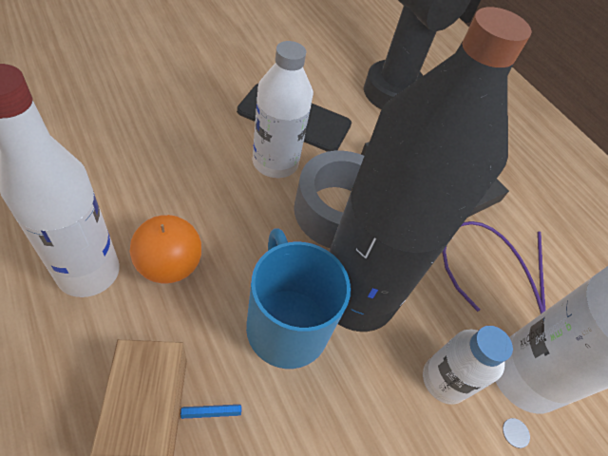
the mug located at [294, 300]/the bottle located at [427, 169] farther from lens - The mug
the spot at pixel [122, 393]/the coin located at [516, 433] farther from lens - The coin located at [516, 433]
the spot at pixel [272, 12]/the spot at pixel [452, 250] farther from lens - The spot at pixel [272, 12]
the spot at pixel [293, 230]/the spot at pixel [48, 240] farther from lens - The spot at pixel [293, 230]
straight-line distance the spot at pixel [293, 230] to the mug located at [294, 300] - 9.0 cm
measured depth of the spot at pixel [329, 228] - 48.9 cm
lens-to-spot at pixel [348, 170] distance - 54.4 cm
